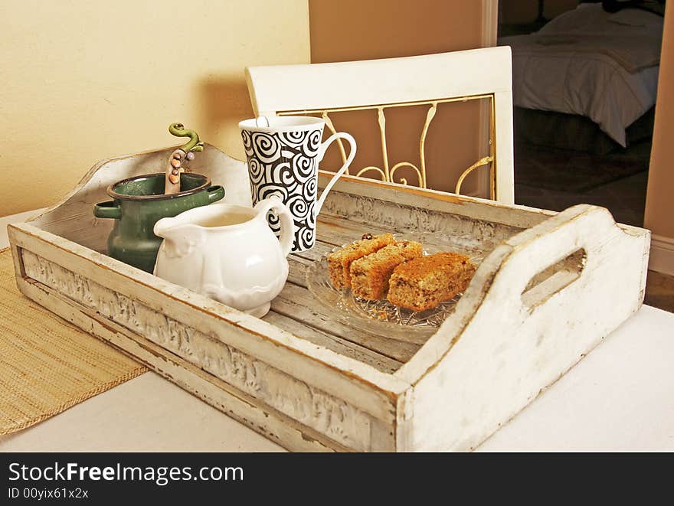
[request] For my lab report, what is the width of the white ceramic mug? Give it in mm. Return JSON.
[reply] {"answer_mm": 98}
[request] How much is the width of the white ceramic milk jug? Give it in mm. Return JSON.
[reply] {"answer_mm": 99}
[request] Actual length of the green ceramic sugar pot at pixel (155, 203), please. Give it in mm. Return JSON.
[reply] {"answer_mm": 123}
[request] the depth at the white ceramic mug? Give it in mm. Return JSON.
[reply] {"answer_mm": 954}
